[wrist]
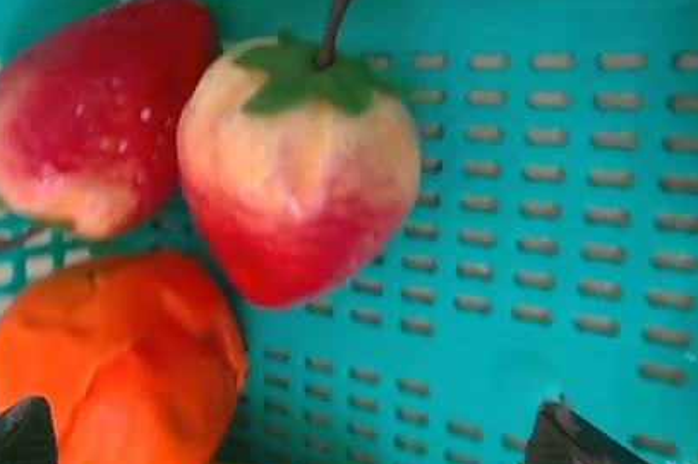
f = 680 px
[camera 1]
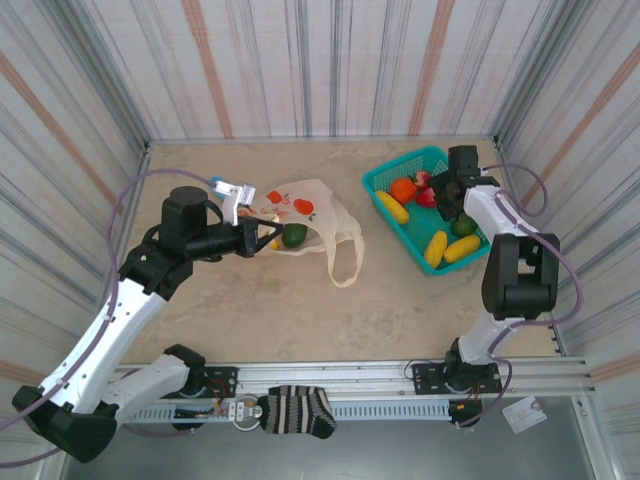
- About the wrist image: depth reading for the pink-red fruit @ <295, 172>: 140 mm
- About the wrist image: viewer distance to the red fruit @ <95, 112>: 168 mm
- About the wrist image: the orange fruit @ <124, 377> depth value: 169 mm
